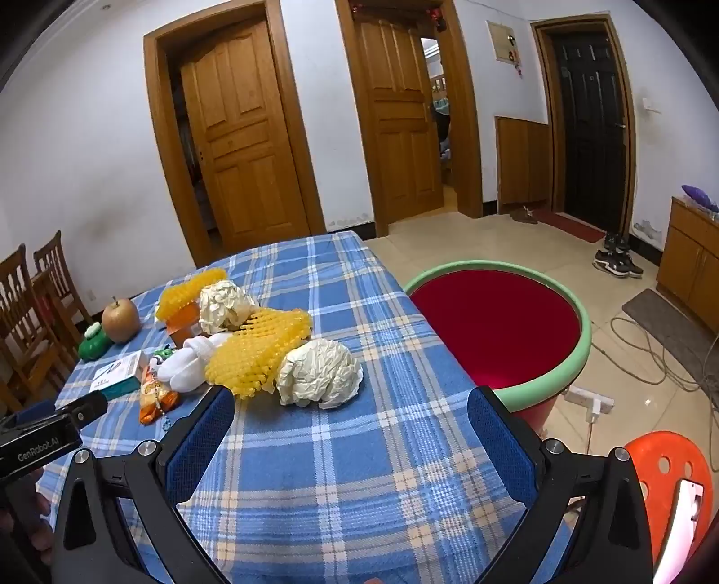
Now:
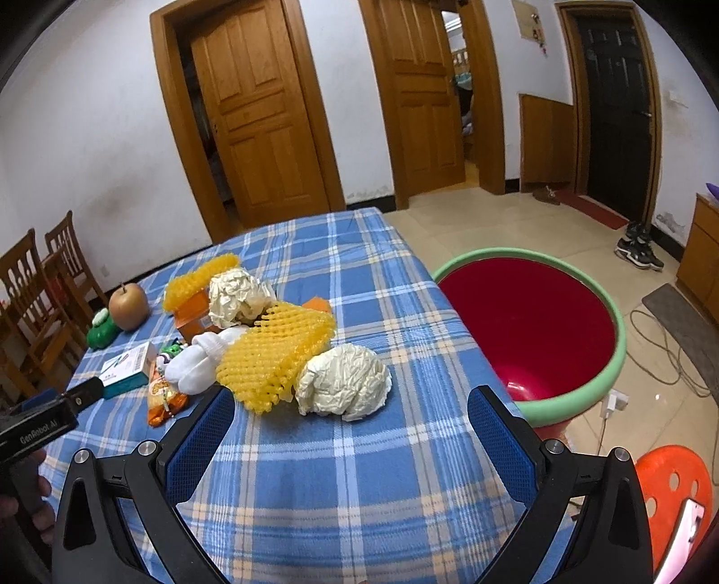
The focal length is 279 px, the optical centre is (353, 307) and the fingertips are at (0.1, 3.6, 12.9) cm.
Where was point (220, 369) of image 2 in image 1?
[208, 367]
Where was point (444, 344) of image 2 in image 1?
[412, 342]
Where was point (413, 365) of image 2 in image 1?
[383, 360]
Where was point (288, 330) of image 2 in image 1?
[270, 330]
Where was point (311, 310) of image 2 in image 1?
[290, 312]
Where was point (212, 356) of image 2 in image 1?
[201, 356]
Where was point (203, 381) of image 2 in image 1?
[194, 380]
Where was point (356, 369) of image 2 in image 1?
[329, 360]
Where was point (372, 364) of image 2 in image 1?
[344, 356]
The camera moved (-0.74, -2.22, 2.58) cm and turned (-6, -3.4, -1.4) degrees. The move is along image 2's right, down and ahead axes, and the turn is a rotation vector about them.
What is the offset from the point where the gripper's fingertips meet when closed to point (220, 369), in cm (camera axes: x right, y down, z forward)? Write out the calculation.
Same point in image 1: (208, 367)
Lens distortion: large, but it has little effect on this depth
Corrected for the turn = (208, 367) rotated by (6, 3.4, 1.4) degrees = (230, 333)
Shift in y = 333 - 369 = -36 px
Pixels from centre = 333 - 307 = 26 px
Depth = (focal length * move down - pixels from centre * move ahead) / shift = (279 * (-2.22) - 26 * 2.58) / (-36) = (-619.38 - 67.08) / (-36) = -686.46 / (-36) = 19.1 cm
Right of the camera ≈ -10.1 cm
Down from the camera ≈ 4.7 cm
Offset = (right, down, depth) - fingertips = (-10.1, 4.7, 19.1) - (0.1, 3.6, 12.9) = (-10.2, 1.1, 6.2) cm
Between the fingers? no
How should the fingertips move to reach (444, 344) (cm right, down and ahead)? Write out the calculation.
Same point in image 1: (412, 342)
Lens distortion: small
Corrected for the turn = (412, 342) rotated by (6, 3.4, 1.4) degrees = (428, 315)
Shift in y = 315 - 344 = -29 px
Pixels from centre = 315 - 307 = 8 px
Depth = (focal length * move down - pixels from centre * move ahead) / shift = (279 * (-2.22) - 8 * 2.58) / (-29) = (-619.38 - 20.64) / (-29) = -640.02 / (-29) = 22.1 cm
Right of the camera ≈ 7.6 cm
Down from the camera ≈ 3.0 cm
Offset = (right, down, depth) - fingertips = (7.6, 3.0, 22.1) - (0.1, 3.6, 12.9) = (7.5, -0.6, 9.2) cm
Between the fingers? no
